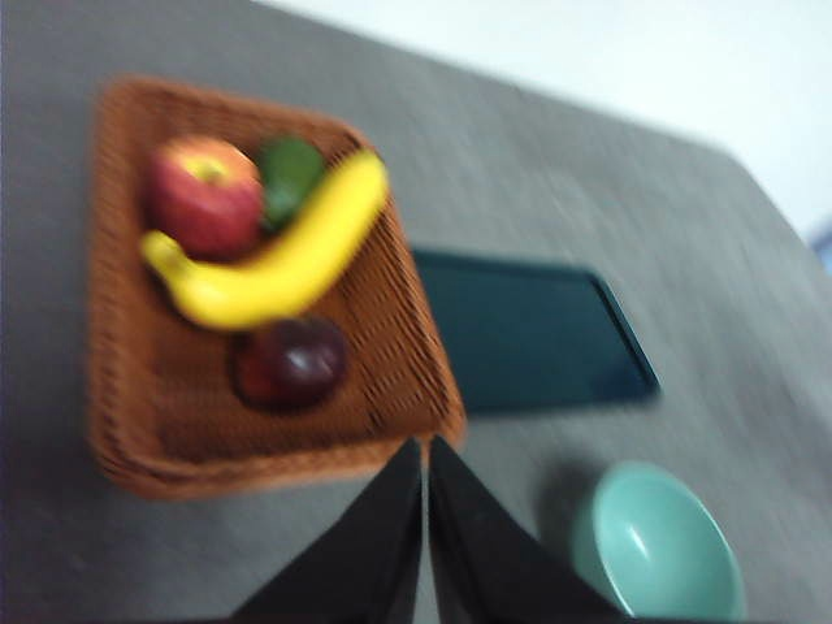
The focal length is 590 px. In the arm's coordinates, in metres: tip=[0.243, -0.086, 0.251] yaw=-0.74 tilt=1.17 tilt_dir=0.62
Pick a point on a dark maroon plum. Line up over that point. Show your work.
Dark maroon plum: pixel (293, 363)
Spot straight below the gripper: below the image
Gap right in the image ~ -0.007 m
Gap up in the image ~ 0.133 m
Image right, in the arm's axes = (cos(yaw), sin(yaw)) = (cos(-0.74), sin(-0.74)) = (0.738, -0.674)
Image up, in the arm's axes = (-sin(yaw), cos(yaw)) = (0.674, 0.738)
Move = gap right * image right + gap up * image up = -0.007 * (0.738, -0.674) + 0.133 * (0.674, 0.738) = (0.084, 0.103) m
Goal = tip + move = (0.243, -0.086) + (0.084, 0.103) = (0.327, 0.017) m
Distance to move = sqrt(0.084**2 + 0.103**2) = 0.133 m
Already lined up (within 0.02 m)? 0.133 >= 0.02, so no
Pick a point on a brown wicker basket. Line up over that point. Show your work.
Brown wicker basket: pixel (129, 428)
Spot straight below the gripper: below the image
Gap right in the image ~ -0.071 m
Gap up in the image ~ 0.083 m
Image right, in the arm's axes = (cos(yaw), sin(yaw)) = (cos(-0.74), sin(-0.74)) = (0.738, -0.674)
Image up, in the arm's axes = (-sin(yaw), cos(yaw)) = (0.674, 0.738)
Move = gap right * image right + gap up * image up = -0.071 * (0.738, -0.674) + 0.083 * (0.674, 0.738) = (0.004, 0.109) m
Goal = tip + move = (0.243, -0.086) + (0.004, 0.109) = (0.247, 0.023) m
Distance to move = sqrt(0.004**2 + 0.109**2) = 0.109 m
Already lined up (within 0.02 m)? 0.109 >= 0.02, so no
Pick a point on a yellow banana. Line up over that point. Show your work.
Yellow banana: pixel (280, 252)
Spot straight below the gripper: below the image
Gap right in the image ~ -0.027 m
Gap up in the image ~ 0.222 m
Image right, in the arm's axes = (cos(yaw), sin(yaw)) = (cos(-0.74), sin(-0.74)) = (0.738, -0.674)
Image up, in the arm's axes = (-sin(yaw), cos(yaw)) = (0.674, 0.738)
Move = gap right * image right + gap up * image up = -0.027 * (0.738, -0.674) + 0.222 * (0.674, 0.738) = (0.130, 0.182) m
Goal = tip + move = (0.243, -0.086) + (0.130, 0.182) = (0.373, 0.096) m
Distance to move = sqrt(0.130**2 + 0.182**2) = 0.224 m
Already lined up (within 0.02 m)? 0.224 >= 0.02, so no
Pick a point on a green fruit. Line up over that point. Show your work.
Green fruit: pixel (290, 177)
Spot straight below the gripper: below the image
Gap right in the image ~ -0.033 m
Gap up in the image ~ 0.281 m
Image right, in the arm's axes = (cos(yaw), sin(yaw)) = (cos(-0.74), sin(-0.74)) = (0.738, -0.674)
Image up, in the arm's axes = (-sin(yaw), cos(yaw)) = (0.674, 0.738)
Move = gap right * image right + gap up * image up = -0.033 * (0.738, -0.674) + 0.281 * (0.674, 0.738) = (0.165, 0.230) m
Goal = tip + move = (0.243, -0.086) + (0.165, 0.230) = (0.408, 0.144) m
Distance to move = sqrt(0.165**2 + 0.230**2) = 0.283 m
Already lined up (within 0.02 m)? 0.283 >= 0.02, so no
